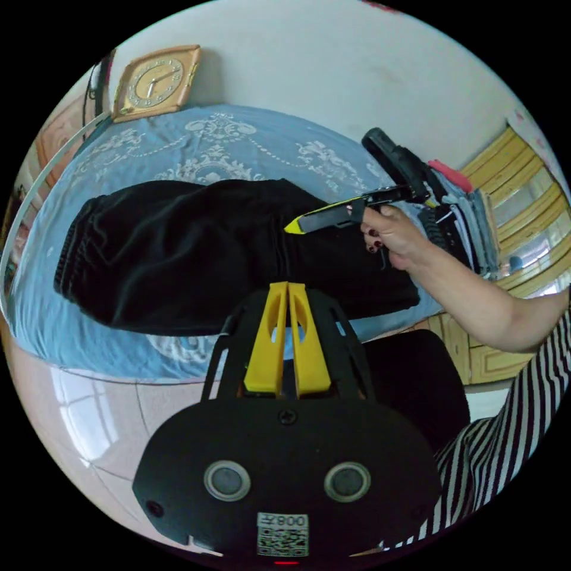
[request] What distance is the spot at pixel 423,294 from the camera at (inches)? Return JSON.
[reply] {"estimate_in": 20.6}
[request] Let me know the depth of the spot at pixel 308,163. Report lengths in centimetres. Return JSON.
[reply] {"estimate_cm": 53.7}
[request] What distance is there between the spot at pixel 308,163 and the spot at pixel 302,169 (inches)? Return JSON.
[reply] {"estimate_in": 2.9}
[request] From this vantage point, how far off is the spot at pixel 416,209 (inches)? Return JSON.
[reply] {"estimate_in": 33.7}
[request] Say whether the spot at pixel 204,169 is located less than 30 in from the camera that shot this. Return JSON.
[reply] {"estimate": true}
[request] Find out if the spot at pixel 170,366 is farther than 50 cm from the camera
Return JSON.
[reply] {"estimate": false}
